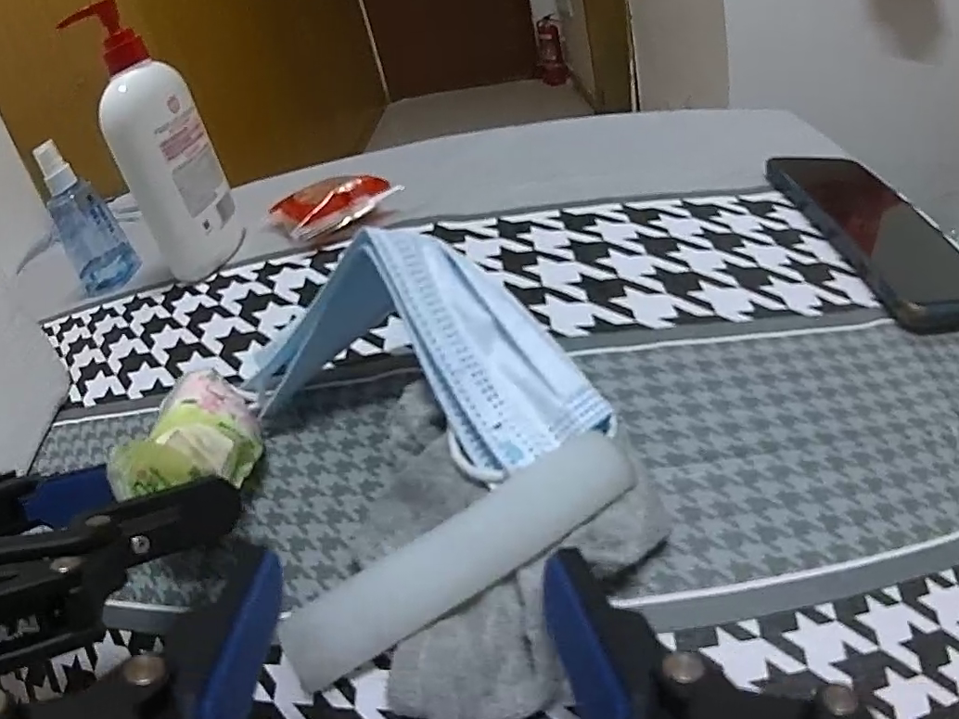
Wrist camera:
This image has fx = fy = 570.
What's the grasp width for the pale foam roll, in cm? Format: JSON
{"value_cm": 2.3}
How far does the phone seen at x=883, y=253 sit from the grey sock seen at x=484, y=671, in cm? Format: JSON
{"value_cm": 26.1}
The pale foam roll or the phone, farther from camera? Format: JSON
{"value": "phone"}
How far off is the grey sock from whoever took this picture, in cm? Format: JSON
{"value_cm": 12.5}
